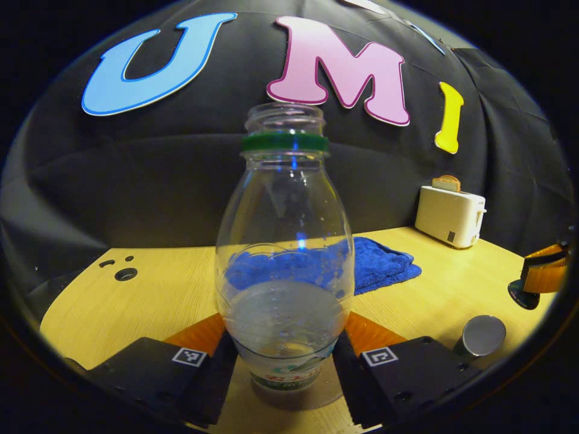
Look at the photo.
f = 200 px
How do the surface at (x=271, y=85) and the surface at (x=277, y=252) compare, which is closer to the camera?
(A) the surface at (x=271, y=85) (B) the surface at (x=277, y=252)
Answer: B
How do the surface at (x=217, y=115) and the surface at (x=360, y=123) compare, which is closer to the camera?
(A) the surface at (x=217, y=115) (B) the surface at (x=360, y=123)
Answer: A
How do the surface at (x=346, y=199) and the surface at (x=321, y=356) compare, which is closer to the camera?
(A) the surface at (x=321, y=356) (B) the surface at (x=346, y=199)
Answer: A
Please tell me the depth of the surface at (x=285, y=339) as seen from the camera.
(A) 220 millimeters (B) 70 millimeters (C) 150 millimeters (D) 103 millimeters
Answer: B
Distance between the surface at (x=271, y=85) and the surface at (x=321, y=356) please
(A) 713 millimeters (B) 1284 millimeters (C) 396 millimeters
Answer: C
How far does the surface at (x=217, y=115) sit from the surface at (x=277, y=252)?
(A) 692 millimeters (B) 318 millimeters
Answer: B
